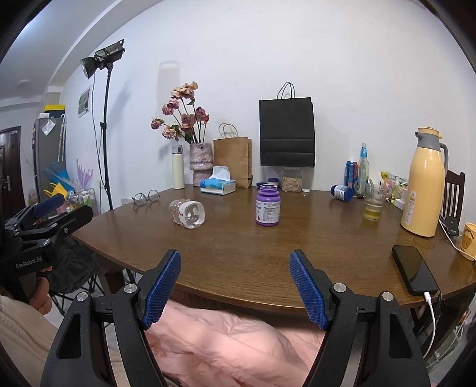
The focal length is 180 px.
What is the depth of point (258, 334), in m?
0.20
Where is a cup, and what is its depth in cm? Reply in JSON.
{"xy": [374, 194], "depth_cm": 44.8}
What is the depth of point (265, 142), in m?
0.81
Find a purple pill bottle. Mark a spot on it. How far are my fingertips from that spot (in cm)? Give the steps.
Where the fingertips would meet: pixel (237, 252), depth: about 12.9 cm
Purple pill bottle: pixel (268, 199), depth: about 44.3 cm
Forward = object depth - fingertip depth = 44.3 - 12.9 = 31.4 cm
Right of the fingertips: about 7.9 cm
Down from the fingertips: about -4.2 cm
Total distance = sqrt(forward^2 + right^2 + down^2) = sqrt(31.4^2 + 7.9^2 + (-4.2)^2) = 32.6 cm
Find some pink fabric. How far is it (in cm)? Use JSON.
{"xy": [202, 347], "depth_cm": 16.9}
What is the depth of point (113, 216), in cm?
53.6
